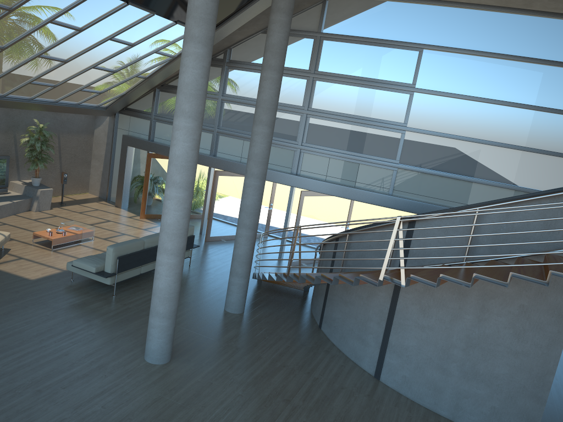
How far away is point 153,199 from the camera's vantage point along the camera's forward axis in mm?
14540

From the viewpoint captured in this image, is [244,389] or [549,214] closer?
[549,214]

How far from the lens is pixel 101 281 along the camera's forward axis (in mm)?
8853

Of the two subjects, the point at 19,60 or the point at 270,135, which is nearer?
the point at 270,135

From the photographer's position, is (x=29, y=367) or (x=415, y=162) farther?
(x=415, y=162)

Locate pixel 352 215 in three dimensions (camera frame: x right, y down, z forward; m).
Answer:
(3.02, 0.20, 20.81)

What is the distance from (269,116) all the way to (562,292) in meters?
5.07

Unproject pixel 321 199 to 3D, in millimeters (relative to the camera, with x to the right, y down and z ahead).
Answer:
(1025, -304, 12533)

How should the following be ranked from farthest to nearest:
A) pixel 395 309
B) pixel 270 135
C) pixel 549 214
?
pixel 270 135, pixel 395 309, pixel 549 214

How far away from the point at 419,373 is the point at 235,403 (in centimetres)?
267

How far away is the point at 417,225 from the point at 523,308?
1.73 meters

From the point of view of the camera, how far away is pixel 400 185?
38.1 ft

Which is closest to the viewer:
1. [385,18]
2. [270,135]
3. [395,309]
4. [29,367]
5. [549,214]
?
[549,214]

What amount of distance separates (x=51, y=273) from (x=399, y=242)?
6.91m

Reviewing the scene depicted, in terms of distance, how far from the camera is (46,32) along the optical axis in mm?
9230

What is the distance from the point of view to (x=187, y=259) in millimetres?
11582

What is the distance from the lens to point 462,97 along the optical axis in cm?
1090

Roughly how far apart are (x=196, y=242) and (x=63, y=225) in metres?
3.30

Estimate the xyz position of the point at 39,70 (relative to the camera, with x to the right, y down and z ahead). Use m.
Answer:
(-5.34, -3.12, 10.78)

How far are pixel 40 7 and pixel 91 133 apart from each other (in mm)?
8082

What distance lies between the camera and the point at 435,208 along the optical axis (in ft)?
36.7

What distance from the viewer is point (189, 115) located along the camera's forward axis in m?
6.21

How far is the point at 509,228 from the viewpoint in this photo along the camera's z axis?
6.16 m
